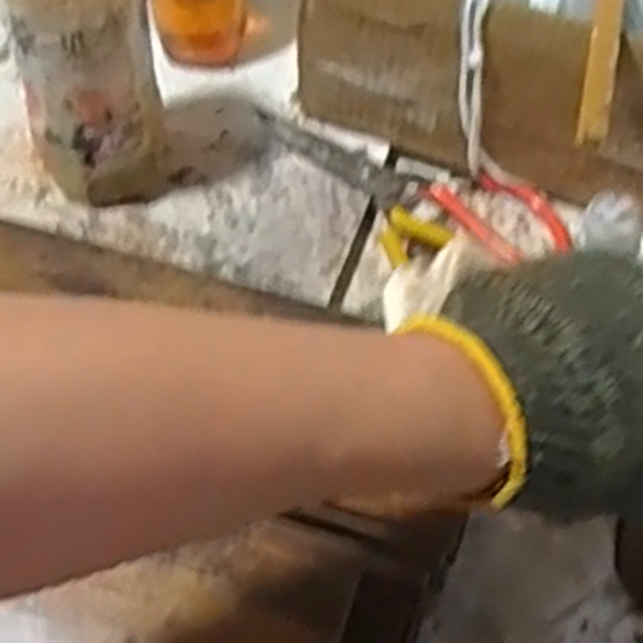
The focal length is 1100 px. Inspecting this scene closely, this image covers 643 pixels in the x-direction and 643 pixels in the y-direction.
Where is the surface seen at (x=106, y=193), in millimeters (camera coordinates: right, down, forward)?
(-121, -72, 622)

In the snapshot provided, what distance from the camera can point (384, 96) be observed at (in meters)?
0.631

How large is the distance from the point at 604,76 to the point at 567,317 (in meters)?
0.204

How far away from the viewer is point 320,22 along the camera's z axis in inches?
23.60

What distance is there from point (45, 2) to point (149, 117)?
0.102m

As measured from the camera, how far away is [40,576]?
0.270 meters

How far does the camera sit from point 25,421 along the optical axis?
0.770 feet

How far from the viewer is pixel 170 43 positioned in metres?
0.708

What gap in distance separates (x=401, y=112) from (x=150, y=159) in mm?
147

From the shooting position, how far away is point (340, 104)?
0.645m

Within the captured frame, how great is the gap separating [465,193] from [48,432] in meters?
0.451

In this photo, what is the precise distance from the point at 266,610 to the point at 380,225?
28.8cm

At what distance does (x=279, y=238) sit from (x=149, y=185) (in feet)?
0.271

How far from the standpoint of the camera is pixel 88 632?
15.45 inches

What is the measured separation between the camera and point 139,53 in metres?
0.559

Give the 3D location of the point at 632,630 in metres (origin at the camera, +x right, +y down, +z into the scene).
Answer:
(0.137, 0.136, 0.481)

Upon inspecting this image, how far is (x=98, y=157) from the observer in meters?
0.593

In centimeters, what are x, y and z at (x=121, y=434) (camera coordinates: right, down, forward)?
(-4.6, 2.6, 25.1)
